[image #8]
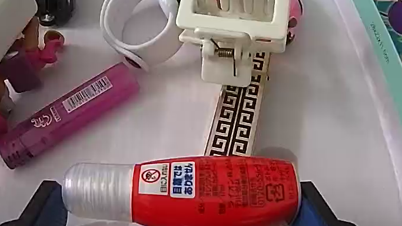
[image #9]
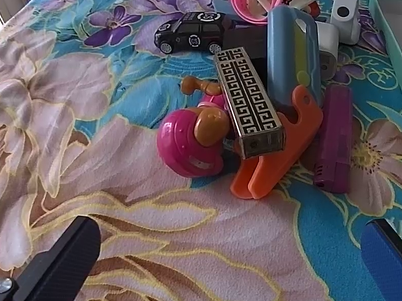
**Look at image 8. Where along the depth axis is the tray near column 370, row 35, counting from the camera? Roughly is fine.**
That's 0.18 m.

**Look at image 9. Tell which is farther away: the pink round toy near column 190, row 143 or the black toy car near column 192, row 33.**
Probably the black toy car.

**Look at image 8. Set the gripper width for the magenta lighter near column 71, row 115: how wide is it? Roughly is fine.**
Something like 0.02 m.

